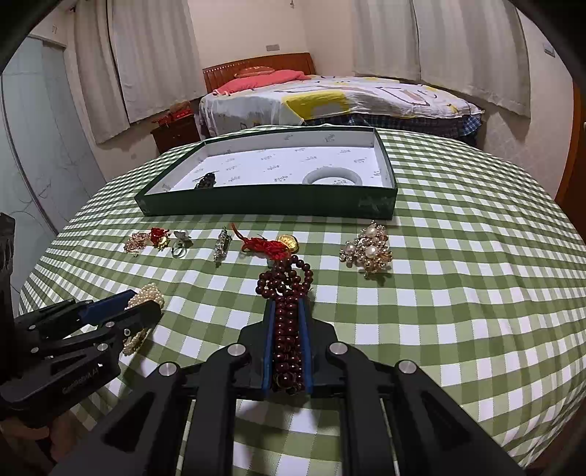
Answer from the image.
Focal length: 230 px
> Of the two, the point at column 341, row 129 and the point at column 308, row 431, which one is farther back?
The point at column 341, row 129
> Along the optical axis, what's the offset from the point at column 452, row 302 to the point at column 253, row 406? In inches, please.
-0.9 inches
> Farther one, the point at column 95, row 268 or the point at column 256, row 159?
The point at column 256, row 159
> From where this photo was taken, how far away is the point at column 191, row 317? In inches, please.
6.1 inches
